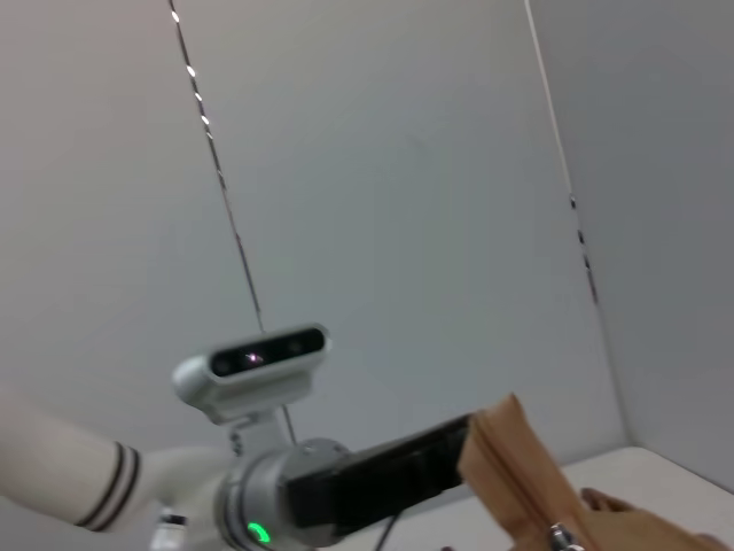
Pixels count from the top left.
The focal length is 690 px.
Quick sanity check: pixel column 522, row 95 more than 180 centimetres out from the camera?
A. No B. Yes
A.
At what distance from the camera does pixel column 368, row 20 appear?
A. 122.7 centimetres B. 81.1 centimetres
B.
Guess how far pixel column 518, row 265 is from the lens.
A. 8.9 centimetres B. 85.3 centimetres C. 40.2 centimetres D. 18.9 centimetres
B.
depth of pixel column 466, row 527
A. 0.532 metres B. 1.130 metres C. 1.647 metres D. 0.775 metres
D.
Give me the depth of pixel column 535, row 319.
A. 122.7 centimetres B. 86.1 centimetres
B.
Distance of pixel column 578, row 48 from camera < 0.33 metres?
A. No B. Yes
A.
